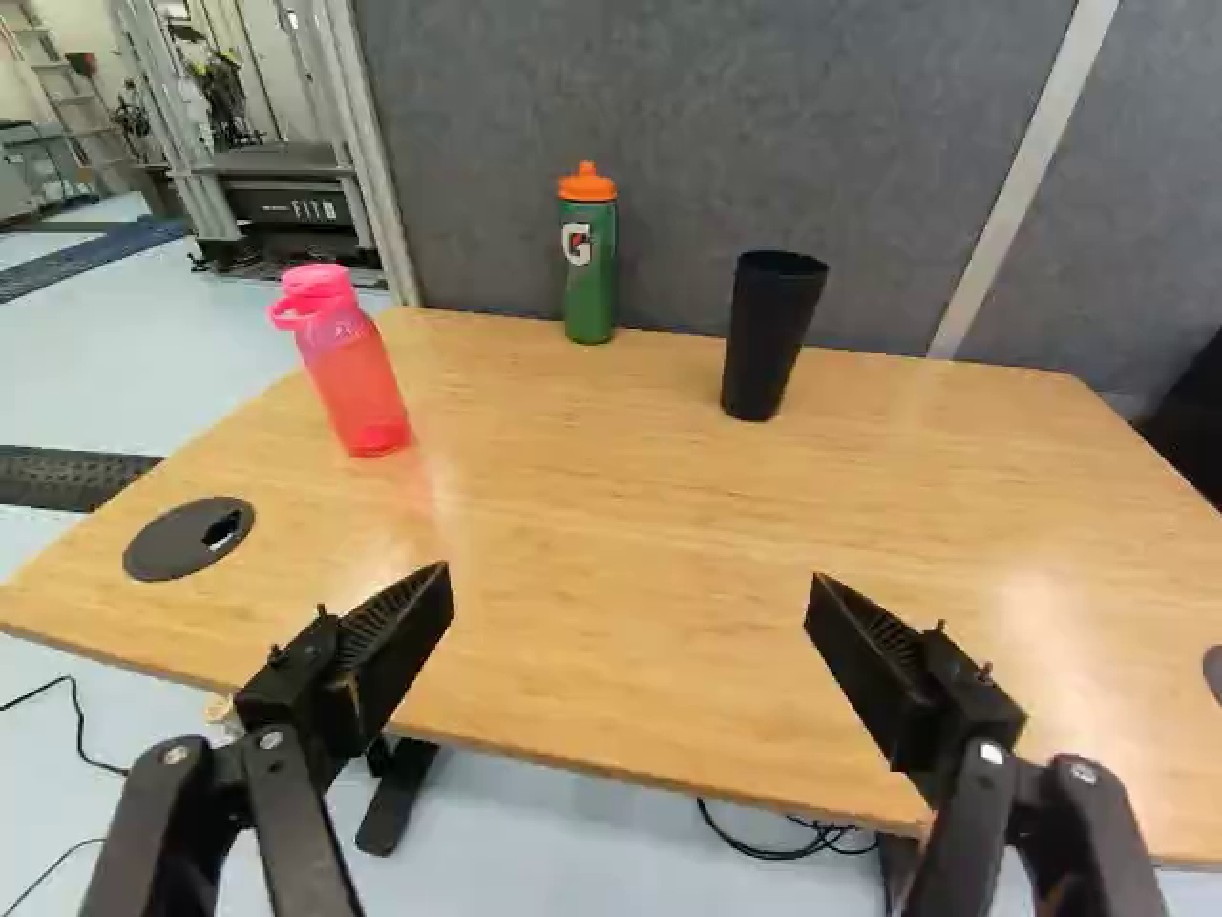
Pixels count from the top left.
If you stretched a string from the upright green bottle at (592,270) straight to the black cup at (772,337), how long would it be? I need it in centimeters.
The Euclidean distance from the upright green bottle at (592,270) to the black cup at (772,337) measures 27.4 centimeters.
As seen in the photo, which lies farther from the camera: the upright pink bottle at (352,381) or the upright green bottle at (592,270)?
In this photo, of the upright pink bottle at (352,381) and the upright green bottle at (592,270), the more distant one is the upright green bottle.
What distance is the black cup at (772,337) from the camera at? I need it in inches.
The black cup at (772,337) is at a depth of 18.1 inches.
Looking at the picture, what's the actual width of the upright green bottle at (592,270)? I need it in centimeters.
Edge to edge, the upright green bottle at (592,270) spans 7.0 centimeters.
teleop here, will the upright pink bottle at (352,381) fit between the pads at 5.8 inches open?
Yes
